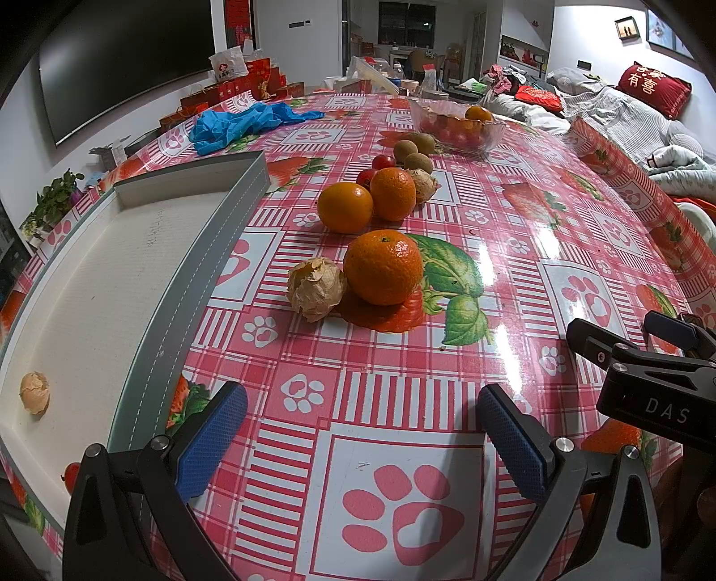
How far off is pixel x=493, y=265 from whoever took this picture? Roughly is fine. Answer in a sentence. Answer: Relative to the camera, pixel x=493, y=265 sits at a depth of 0.16 metres.
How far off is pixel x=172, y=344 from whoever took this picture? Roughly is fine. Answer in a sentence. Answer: Relative to the camera, pixel x=172, y=344 sits at a depth of 0.11 metres.
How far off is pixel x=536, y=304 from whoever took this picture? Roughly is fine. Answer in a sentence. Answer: Relative to the camera, pixel x=536, y=304 sits at a depth of 0.14 metres.
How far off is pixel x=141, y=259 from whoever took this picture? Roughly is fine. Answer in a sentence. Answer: Relative to the camera, pixel x=141, y=259 sits at a depth of 0.17 metres.
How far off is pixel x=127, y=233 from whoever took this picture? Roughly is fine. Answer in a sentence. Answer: Relative to the camera, pixel x=127, y=233 sits at a depth of 0.19 metres.
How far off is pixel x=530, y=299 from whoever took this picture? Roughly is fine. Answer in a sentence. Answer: Relative to the camera, pixel x=530, y=299 sits at a depth of 0.15 metres.
